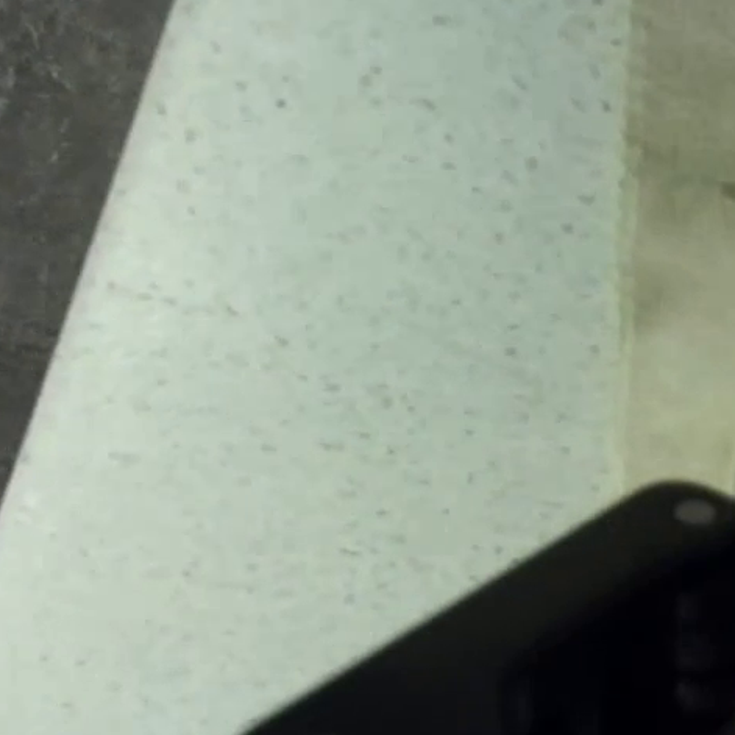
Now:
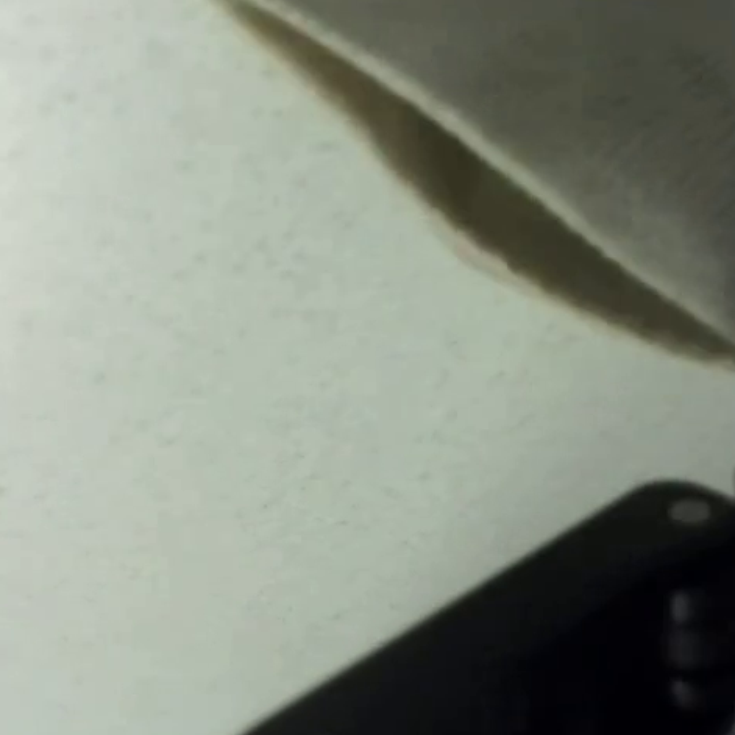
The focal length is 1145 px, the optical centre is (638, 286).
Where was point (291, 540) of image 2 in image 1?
out of view
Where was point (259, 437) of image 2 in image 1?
out of view
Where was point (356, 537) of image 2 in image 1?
out of view
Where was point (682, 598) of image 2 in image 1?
on the gripper
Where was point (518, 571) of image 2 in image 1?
on the gripper
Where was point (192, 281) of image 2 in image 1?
out of view
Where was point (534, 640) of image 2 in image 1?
on the gripper
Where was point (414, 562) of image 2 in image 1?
out of view
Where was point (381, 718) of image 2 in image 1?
on the gripper
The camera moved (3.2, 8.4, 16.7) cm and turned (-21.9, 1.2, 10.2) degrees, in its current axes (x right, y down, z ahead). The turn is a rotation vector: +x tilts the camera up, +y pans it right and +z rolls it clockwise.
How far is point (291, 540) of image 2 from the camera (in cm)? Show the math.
Same point in image 1: out of view, so can't triangulate
Depth ~ 38.8 cm
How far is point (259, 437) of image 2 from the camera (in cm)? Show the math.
Same point in image 1: out of view, so can't triangulate
Depth ~ 33.3 cm
